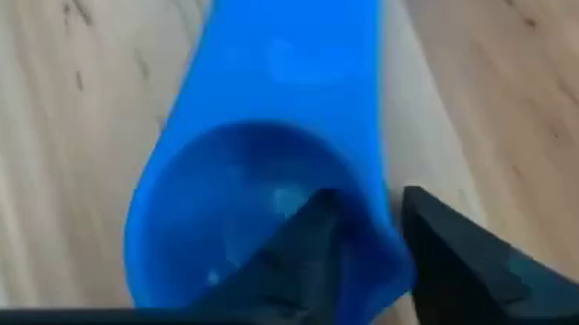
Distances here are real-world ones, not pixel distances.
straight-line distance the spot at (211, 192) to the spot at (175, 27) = 49 millimetres
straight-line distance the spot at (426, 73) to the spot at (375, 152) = 28 millimetres
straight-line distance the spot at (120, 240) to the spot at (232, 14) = 65 millimetres
